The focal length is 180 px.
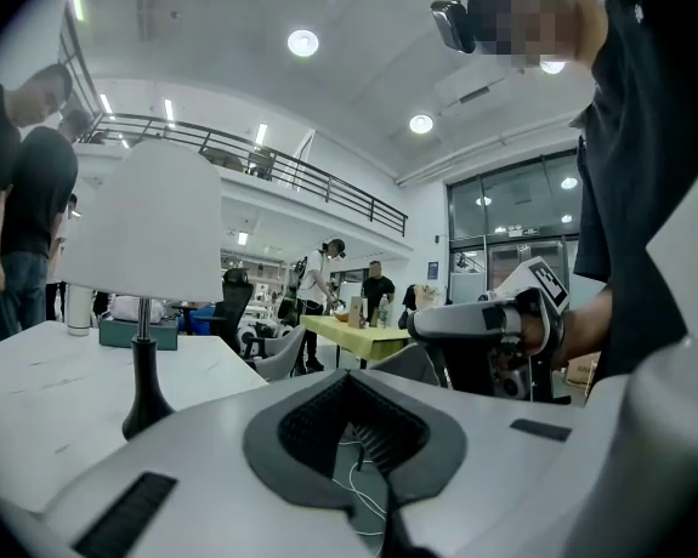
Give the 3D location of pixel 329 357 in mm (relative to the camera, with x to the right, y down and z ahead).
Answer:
(-300, 1220, 2714)

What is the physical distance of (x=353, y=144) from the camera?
3.989m

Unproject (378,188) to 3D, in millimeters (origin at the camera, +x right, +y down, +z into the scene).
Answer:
(776, -2405, 4580)

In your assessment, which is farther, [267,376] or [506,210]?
[506,210]

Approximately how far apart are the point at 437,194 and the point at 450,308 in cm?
528.0

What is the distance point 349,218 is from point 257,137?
3779mm

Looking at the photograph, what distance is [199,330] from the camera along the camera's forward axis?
1408mm

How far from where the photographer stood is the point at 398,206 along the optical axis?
16.353ft

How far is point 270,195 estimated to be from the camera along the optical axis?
109.35 inches

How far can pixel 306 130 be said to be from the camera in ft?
12.831

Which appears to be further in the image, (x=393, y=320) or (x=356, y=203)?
(x=393, y=320)

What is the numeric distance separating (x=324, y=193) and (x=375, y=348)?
3.520 meters

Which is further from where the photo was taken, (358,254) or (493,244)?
(358,254)

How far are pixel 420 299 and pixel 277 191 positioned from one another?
374.3 centimetres

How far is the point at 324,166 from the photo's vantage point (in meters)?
3.696

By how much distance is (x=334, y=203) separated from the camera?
12.441 ft

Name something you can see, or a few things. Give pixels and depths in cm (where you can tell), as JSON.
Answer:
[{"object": "yellow table", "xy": [352, 334], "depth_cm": 126.6}, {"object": "white shade", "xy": [138, 220]}, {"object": "teal box", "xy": [136, 334]}]

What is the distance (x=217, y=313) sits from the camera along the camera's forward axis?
4.676 feet
